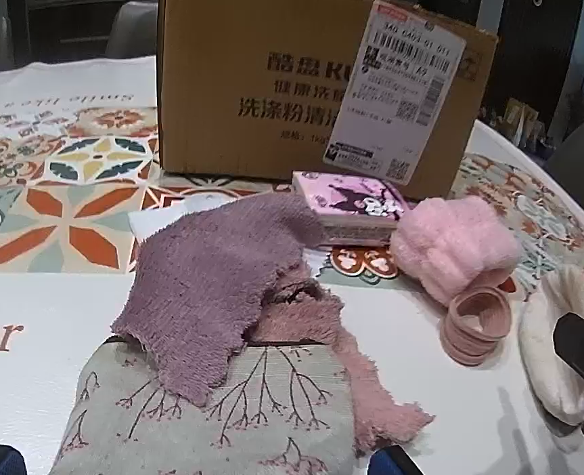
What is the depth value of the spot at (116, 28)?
Approximately 660 millimetres.
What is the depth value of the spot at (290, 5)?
Approximately 231 millimetres.
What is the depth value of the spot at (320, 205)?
Approximately 240 millimetres.
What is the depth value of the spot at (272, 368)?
Approximately 144 millimetres.
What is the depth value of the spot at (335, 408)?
Approximately 128 millimetres.
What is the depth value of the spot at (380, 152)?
Approximately 302 millimetres.
